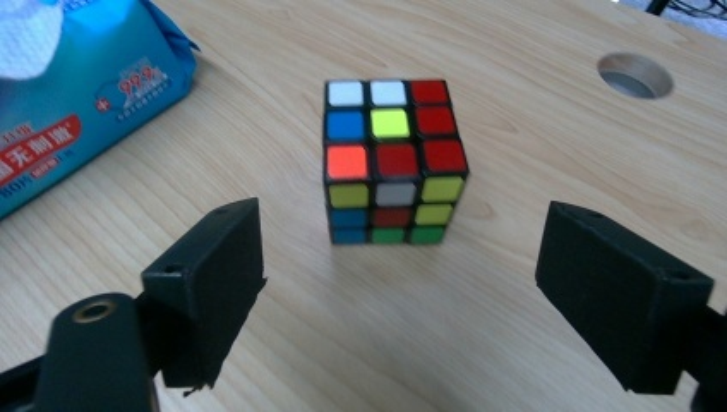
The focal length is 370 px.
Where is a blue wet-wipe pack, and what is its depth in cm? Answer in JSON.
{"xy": [114, 78], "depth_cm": 19.3}
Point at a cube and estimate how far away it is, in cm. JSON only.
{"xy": [395, 158], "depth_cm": 14.2}
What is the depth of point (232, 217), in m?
0.089
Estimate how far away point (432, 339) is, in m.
0.161
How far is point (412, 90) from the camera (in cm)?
16.0
